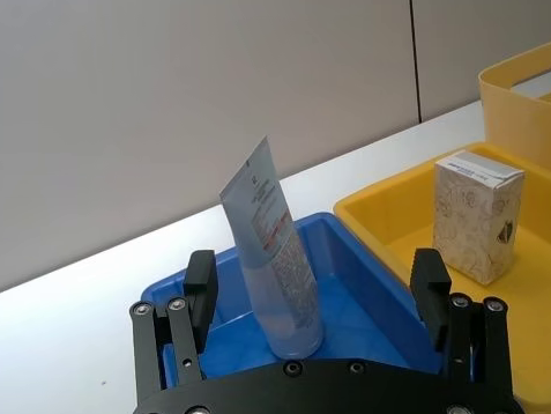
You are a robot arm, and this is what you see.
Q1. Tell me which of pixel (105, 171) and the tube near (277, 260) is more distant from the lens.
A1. pixel (105, 171)

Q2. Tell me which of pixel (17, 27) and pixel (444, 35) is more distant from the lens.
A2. pixel (444, 35)

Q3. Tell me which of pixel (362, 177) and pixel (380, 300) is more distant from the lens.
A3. pixel (362, 177)

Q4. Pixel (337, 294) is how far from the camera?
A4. 37.7cm

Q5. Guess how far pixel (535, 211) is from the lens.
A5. 39.3cm

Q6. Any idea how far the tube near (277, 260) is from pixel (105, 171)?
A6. 28.5cm

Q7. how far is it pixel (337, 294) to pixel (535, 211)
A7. 19.3cm

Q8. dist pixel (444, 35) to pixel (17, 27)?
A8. 48.2cm

